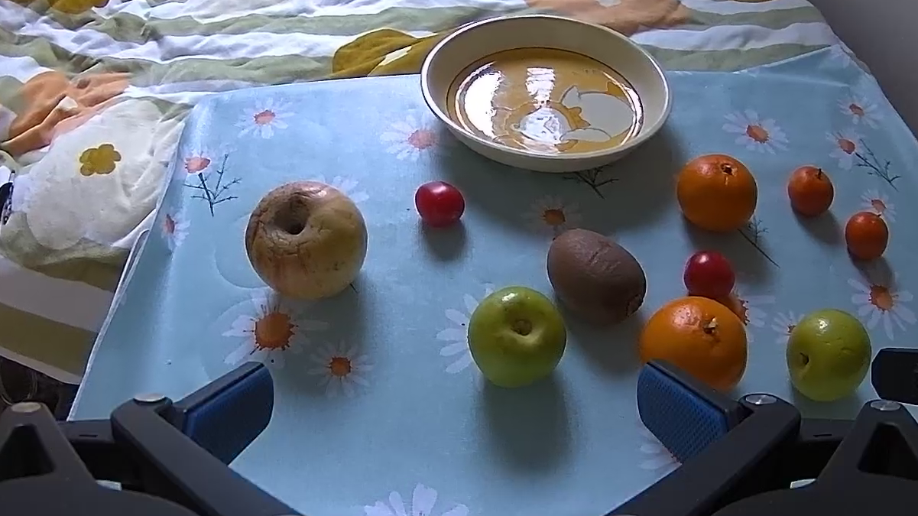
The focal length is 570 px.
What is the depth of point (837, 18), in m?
1.006
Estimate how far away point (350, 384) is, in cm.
31.0
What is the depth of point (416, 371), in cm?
31.5
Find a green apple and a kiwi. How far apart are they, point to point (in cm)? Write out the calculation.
Green apple: pixel (517, 333), depth ≈ 28.0 cm
Kiwi: pixel (598, 281), depth ≈ 31.1 cm
Gap across the image ≈ 5.4 cm
Depth gap = 31.1 - 28.0 = 3.1 cm
Distance = sqrt(gap across the image^2 + depth gap^2) = sqrt(5.4^2 + 3.1^2) = 6.2 cm
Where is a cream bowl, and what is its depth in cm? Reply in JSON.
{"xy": [479, 40], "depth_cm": 48.7}
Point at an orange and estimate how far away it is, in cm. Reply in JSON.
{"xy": [692, 333], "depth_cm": 27.0}
